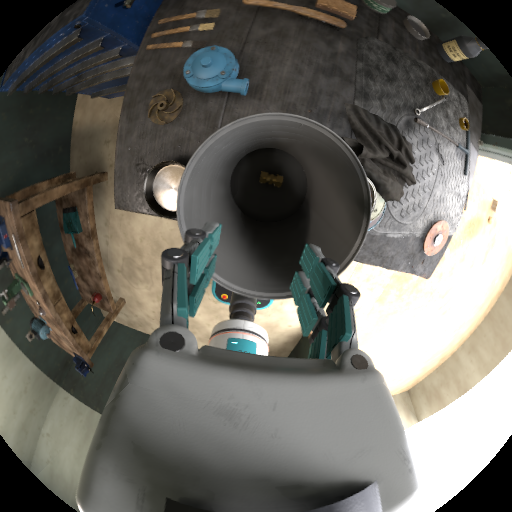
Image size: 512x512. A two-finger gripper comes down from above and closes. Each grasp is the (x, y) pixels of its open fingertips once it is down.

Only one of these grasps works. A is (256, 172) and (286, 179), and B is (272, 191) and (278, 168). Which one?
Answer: A

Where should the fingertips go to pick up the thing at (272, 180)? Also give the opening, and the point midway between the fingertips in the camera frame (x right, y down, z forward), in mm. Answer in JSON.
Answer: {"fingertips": [[258, 174], [283, 182]], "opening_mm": 65, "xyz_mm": [36, -186, 426]}

